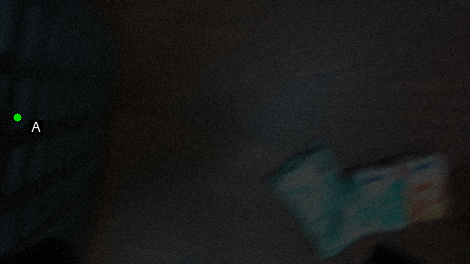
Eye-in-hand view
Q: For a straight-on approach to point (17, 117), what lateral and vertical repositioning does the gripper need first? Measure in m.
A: left: 0.101 metres, up: 0.017 metres
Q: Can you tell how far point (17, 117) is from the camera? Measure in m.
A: about 0.156 metres
